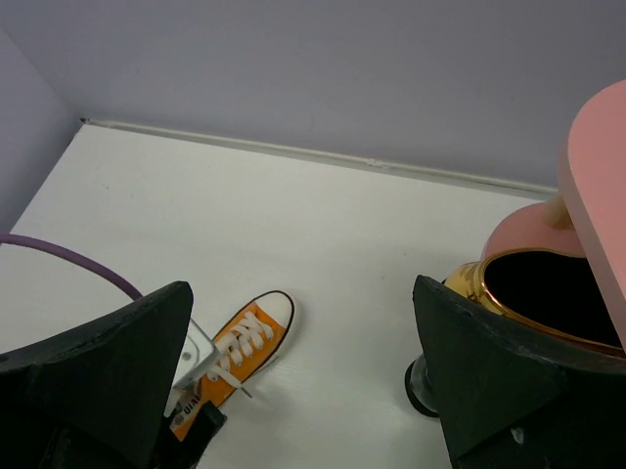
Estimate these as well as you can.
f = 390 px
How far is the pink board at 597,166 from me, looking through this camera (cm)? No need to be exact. 23 cm
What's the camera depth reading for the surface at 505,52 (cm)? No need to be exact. 46 cm
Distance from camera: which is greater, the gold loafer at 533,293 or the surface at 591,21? the surface at 591,21
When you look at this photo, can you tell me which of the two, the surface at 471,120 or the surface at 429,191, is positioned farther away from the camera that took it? the surface at 429,191
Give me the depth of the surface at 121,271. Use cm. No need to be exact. 62 cm
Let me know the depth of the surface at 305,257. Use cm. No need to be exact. 61 cm
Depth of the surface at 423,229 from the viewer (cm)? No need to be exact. 62 cm
